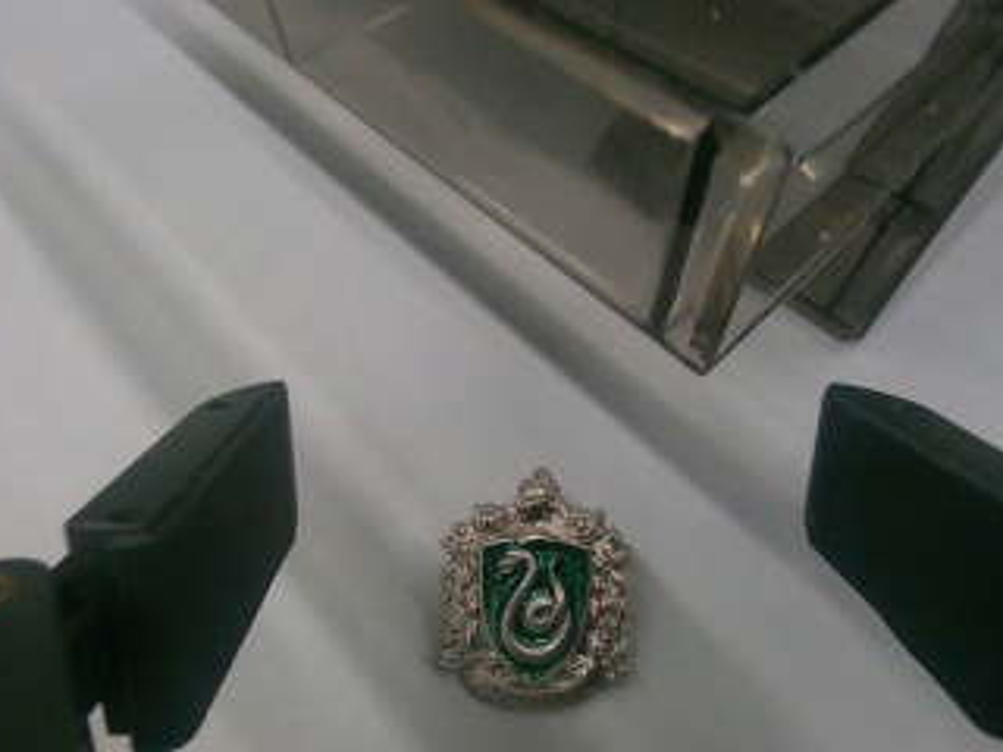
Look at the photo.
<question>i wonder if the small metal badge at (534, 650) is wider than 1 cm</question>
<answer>yes</answer>
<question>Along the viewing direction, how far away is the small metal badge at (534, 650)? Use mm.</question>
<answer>about 114 mm</answer>
